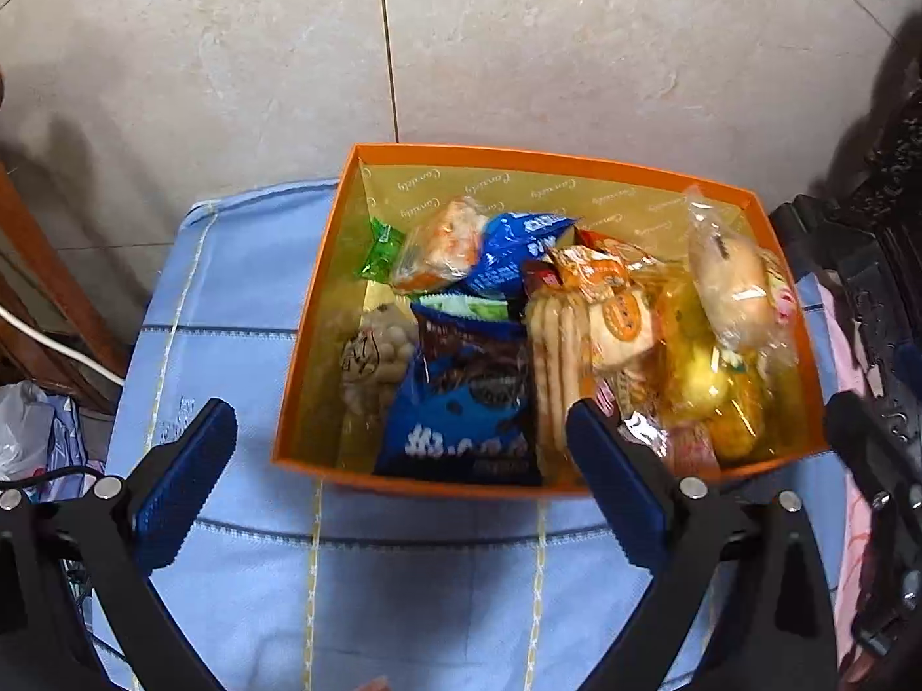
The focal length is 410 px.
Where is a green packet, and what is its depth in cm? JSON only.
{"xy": [384, 247], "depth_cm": 33.0}
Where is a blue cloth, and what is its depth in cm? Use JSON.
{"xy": [424, 587], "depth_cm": 22.2}
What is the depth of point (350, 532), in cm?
24.5
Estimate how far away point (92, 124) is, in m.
0.31
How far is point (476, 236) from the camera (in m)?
0.26
